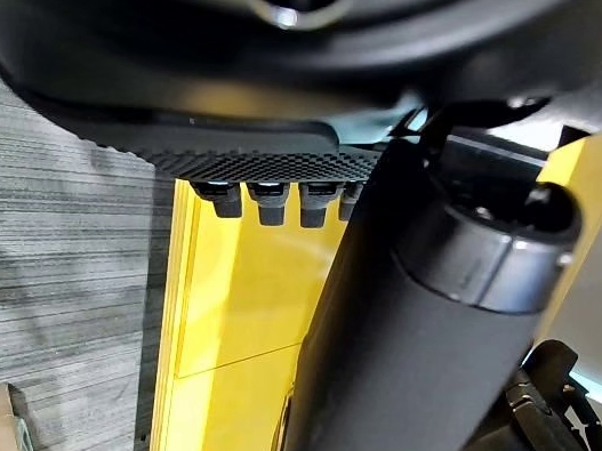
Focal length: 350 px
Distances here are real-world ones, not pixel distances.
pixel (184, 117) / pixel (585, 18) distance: 0.062 m
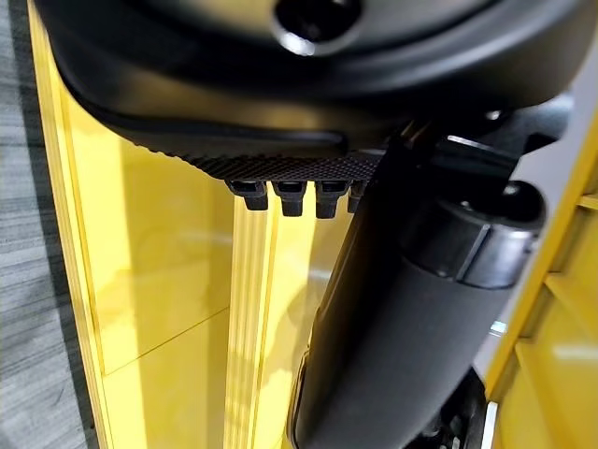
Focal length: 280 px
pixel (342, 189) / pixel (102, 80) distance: 0.087 m
